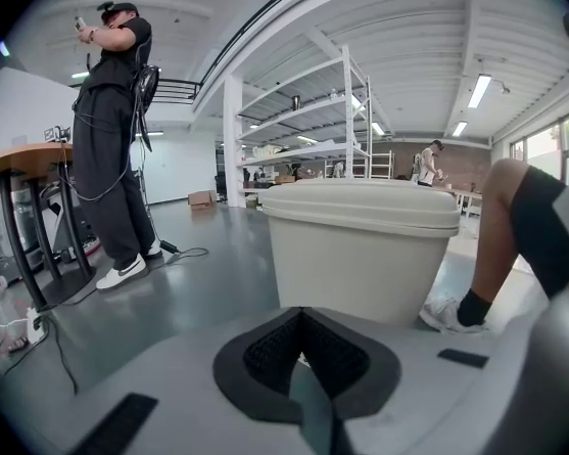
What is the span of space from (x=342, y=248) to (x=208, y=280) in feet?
2.356

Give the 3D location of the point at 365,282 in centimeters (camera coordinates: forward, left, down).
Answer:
(16.1, -9.4, 6.5)

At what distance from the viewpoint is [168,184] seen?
440.1 cm

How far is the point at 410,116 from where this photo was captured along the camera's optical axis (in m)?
3.171

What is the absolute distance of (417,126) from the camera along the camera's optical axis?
3.669m

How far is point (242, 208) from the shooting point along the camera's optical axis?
260.1 centimetres

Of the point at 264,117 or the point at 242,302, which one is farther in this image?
the point at 264,117

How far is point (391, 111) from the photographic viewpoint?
10.623ft

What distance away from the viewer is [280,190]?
209 mm

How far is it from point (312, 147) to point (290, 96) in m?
1.034

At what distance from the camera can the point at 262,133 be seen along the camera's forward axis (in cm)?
207.0

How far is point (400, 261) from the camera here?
0.434 ft

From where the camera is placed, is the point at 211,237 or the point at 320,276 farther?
the point at 211,237

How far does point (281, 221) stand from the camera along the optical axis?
21.3cm

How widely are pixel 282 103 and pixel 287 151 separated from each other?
99.7 cm

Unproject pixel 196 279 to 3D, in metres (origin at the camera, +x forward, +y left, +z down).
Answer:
(0.696, 0.438, 0.255)

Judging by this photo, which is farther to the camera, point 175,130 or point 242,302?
point 175,130

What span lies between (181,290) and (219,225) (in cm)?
108.4

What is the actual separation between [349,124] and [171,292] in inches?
63.93

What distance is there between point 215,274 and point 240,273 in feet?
0.442

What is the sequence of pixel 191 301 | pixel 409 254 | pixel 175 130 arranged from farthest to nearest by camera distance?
pixel 175 130 → pixel 191 301 → pixel 409 254

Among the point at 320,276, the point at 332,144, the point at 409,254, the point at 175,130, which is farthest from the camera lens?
the point at 175,130

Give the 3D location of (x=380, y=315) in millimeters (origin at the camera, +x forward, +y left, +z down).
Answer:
(160, -122, 114)
